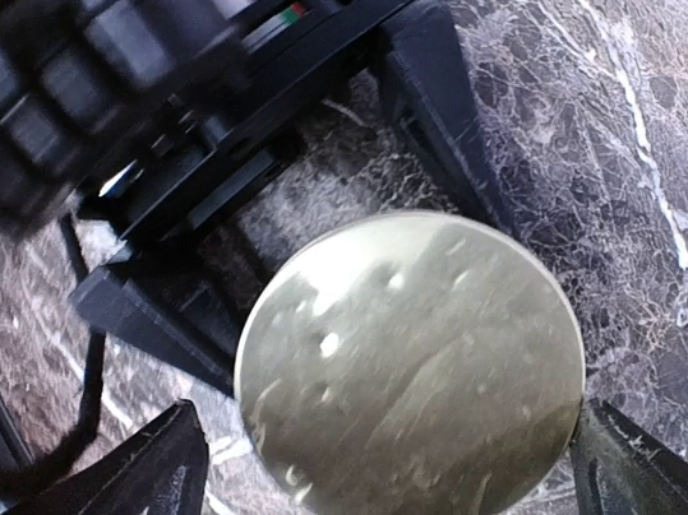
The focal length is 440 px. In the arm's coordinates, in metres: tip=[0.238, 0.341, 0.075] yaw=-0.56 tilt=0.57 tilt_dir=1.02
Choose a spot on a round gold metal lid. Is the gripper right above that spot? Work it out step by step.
Round gold metal lid: pixel (409, 371)
Going straight down, the gripper lands at: (388, 431)
Offset right in the image ~ 0.004 m
Offset up in the image ~ 0.016 m
Image right, in the arm's axes = (cos(yaw), sin(yaw)) = (cos(-0.56), sin(-0.56)) = (0.847, -0.531)
Image up, in the arm's axes = (-sin(yaw), cos(yaw)) = (0.531, 0.847)
Move = offset right * image right + offset up * image up = 0.004 * (0.847, -0.531) + 0.016 * (0.531, 0.847) = (0.012, 0.011) m
Goal = tip + move = (0.238, 0.341) + (0.012, 0.011) = (0.250, 0.352) m
Length of the move = sqrt(0.012**2 + 0.011**2) = 0.016 m
Lined up (within 0.02 m)? 0.016 < 0.02, so yes
